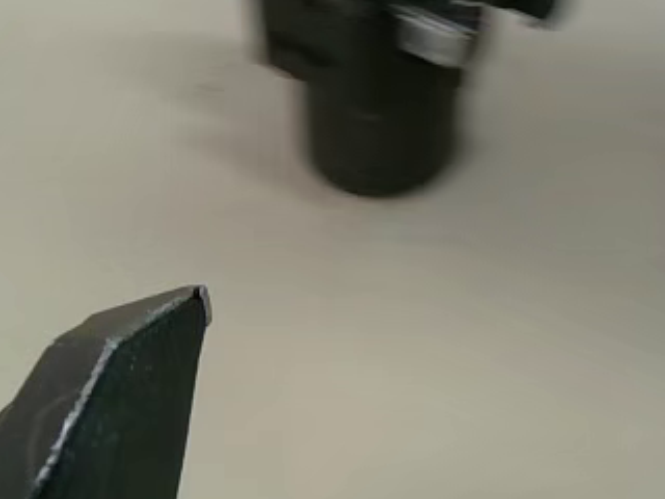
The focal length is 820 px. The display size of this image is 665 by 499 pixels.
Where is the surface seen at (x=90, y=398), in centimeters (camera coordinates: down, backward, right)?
(1.2, -7.1, -2.0)

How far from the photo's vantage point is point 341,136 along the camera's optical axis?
0.218 meters

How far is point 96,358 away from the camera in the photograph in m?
0.074

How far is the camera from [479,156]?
241 millimetres

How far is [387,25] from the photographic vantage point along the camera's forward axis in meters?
0.187

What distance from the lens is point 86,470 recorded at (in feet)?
0.225

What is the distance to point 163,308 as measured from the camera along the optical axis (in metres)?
0.087

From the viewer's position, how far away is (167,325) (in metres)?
0.086

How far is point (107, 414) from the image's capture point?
0.073 metres

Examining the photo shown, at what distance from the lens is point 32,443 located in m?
0.066
